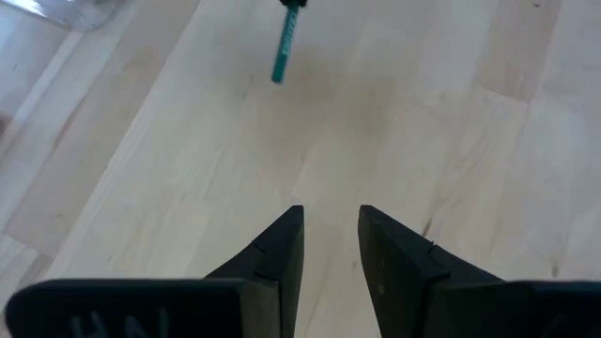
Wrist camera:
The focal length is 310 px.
the teal crayon seen at (284, 46) horizontal side vs hand: left
forward TCP travel left to the teal crayon seen at (284, 46): 0.135 m
tool-frame up/down offset to the teal crayon seen at (284, 46): up: 0.066 m
